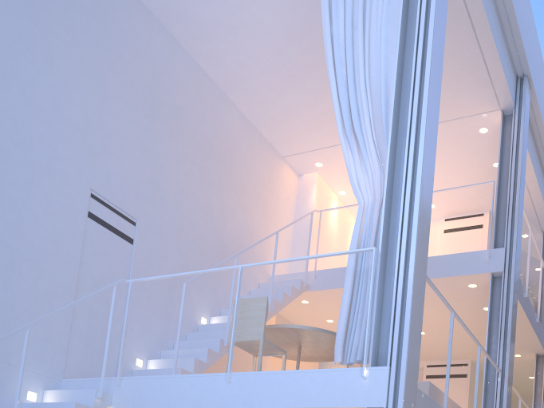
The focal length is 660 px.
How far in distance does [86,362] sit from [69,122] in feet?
4.08

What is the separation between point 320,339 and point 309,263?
2.26 metres

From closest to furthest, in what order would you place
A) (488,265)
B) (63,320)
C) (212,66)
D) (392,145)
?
(392,145) → (63,320) → (488,265) → (212,66)

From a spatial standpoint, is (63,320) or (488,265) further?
(488,265)

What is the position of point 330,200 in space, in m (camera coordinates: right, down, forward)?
(0.51, -0.02, 6.15)

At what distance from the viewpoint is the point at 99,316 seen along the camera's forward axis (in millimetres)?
3758

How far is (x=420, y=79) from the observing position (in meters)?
3.09

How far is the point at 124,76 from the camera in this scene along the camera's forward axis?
14.3ft

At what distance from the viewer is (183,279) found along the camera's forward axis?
175 inches

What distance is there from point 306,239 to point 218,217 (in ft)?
3.49

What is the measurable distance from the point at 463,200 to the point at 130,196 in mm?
3136

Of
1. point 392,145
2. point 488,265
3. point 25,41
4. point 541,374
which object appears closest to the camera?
point 392,145

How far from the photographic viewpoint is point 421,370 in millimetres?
6568

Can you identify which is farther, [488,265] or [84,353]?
[488,265]

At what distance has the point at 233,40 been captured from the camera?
481 cm

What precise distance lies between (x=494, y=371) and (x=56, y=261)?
2.75 m

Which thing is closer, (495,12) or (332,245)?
(495,12)

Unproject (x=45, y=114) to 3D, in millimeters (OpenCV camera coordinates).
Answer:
(-1136, -404, 3771)

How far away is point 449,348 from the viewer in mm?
3177

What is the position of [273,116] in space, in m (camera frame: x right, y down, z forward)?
(0.02, -0.59, 5.43)

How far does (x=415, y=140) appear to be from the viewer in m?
2.95

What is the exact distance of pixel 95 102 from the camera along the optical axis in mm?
4101

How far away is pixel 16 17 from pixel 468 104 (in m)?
2.87
